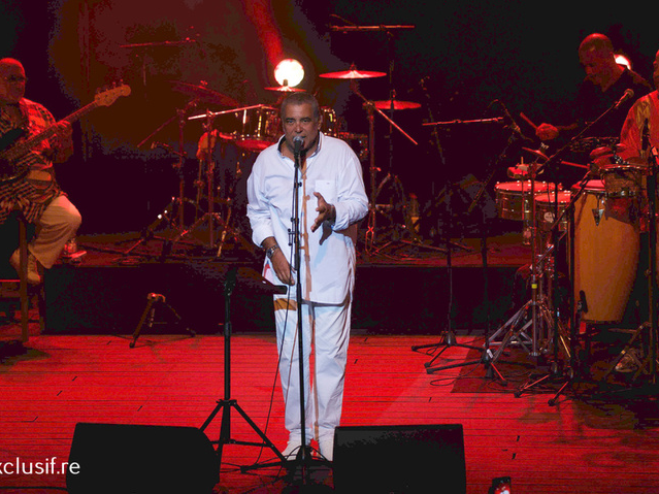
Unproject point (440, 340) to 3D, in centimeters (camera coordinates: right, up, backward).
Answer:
(84, -71, -1299)

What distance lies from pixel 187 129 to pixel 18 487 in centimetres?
1221

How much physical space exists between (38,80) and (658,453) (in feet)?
35.5

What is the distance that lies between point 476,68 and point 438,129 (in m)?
2.21

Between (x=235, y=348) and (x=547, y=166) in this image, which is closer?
(x=547, y=166)

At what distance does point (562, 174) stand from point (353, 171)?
5557 millimetres

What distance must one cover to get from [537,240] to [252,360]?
7.00 feet

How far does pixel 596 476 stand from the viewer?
756 centimetres

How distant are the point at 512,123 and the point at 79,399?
3.10 m

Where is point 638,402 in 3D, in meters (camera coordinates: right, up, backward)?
(1.74, -0.88, -9.68)

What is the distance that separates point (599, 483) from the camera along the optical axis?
741 cm

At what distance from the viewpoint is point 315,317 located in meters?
7.70

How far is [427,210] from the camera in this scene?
56.7 feet

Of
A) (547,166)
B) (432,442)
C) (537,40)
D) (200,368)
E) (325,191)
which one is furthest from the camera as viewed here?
(537,40)

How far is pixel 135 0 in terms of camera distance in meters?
18.9

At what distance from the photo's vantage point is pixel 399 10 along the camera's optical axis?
18827 millimetres

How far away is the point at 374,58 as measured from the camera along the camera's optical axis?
19.3m

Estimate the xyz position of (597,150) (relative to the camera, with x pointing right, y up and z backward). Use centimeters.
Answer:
(154, 56, -984)

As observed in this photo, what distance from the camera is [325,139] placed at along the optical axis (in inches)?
301

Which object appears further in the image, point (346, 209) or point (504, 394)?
point (504, 394)

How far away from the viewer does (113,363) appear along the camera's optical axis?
39.1ft

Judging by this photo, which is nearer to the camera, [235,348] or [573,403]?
[573,403]

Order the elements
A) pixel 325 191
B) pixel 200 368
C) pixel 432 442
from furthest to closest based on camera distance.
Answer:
pixel 200 368 → pixel 325 191 → pixel 432 442
